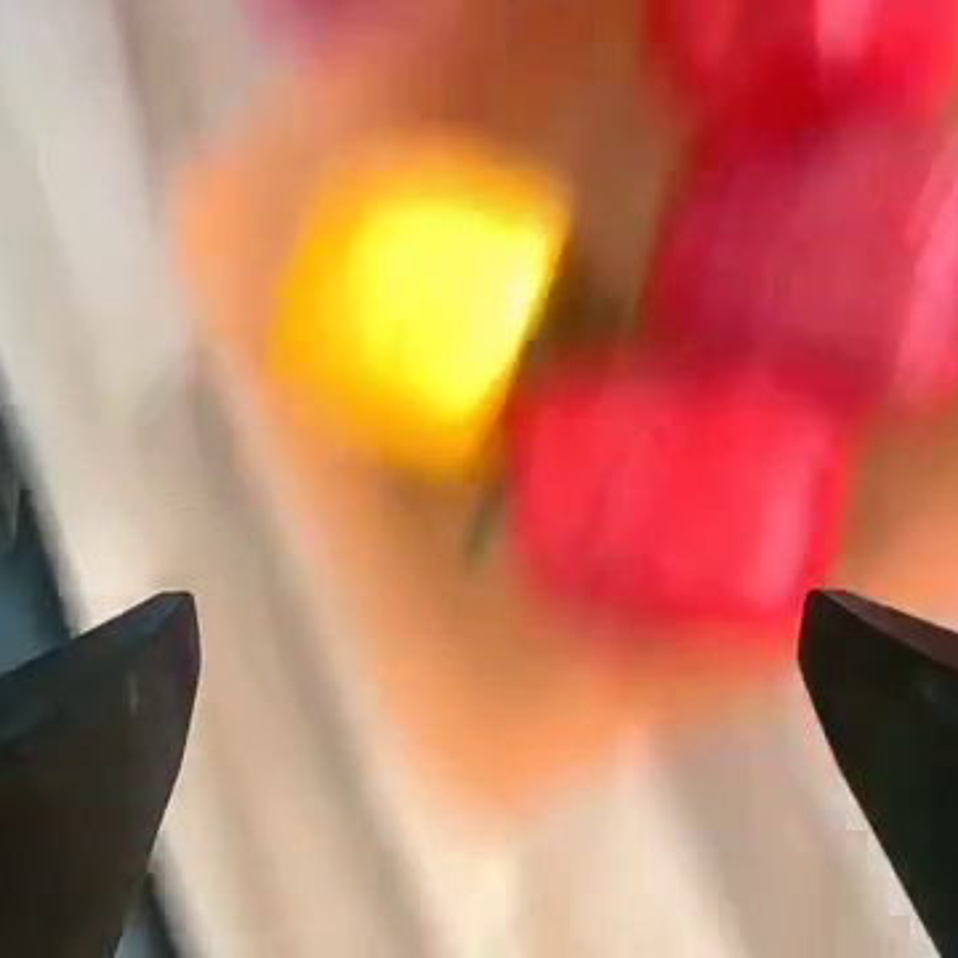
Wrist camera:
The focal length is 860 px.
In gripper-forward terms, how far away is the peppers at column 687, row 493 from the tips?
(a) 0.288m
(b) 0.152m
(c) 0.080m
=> c
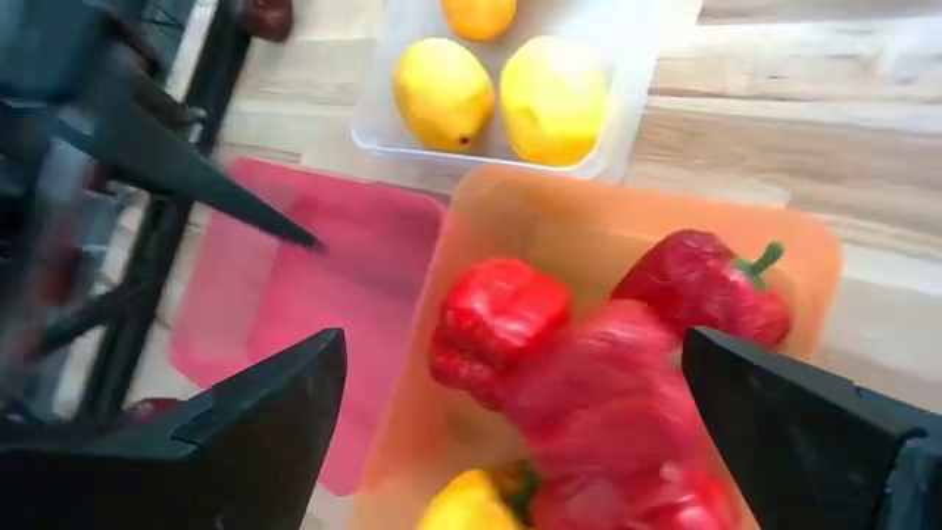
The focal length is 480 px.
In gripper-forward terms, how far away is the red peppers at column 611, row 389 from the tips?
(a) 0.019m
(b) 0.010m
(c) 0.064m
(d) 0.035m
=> c
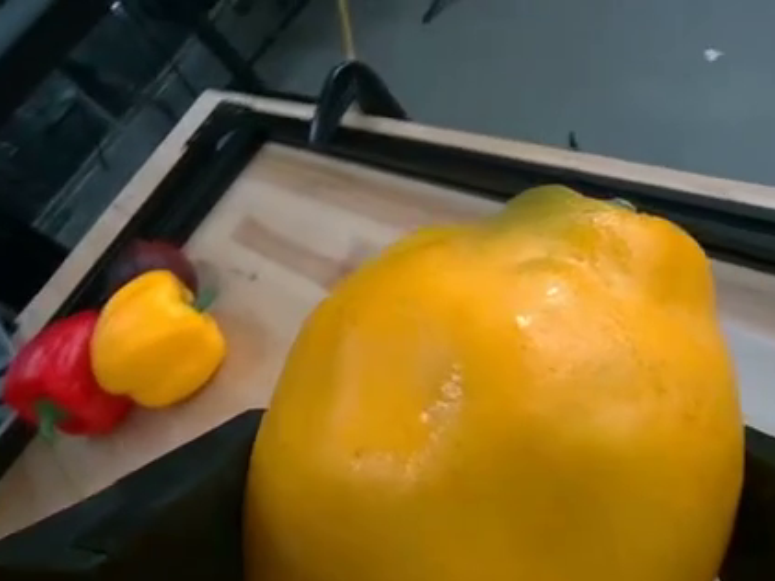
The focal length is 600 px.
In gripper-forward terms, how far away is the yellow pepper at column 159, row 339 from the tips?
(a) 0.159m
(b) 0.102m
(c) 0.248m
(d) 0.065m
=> c
